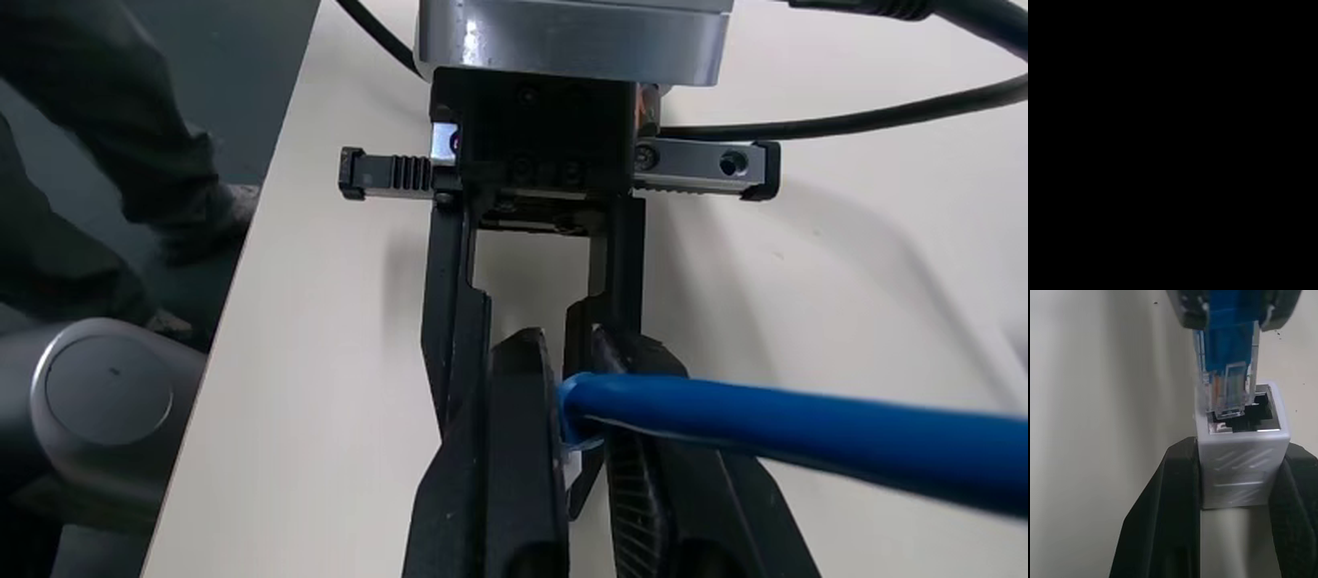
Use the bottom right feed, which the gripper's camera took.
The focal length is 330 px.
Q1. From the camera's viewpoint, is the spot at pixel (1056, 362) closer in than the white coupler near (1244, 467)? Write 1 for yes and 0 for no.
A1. 0

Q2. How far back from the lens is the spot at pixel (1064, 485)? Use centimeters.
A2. Around 10.2 cm.

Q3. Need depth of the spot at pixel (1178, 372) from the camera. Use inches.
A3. That's 4.7 in.

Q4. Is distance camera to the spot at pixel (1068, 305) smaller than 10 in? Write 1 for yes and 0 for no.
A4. 1

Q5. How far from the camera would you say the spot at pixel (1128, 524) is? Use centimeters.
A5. The spot at pixel (1128, 524) sits about 6.6 cm away.

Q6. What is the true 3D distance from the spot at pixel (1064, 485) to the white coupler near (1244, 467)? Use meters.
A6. It comes to 0.055 m.

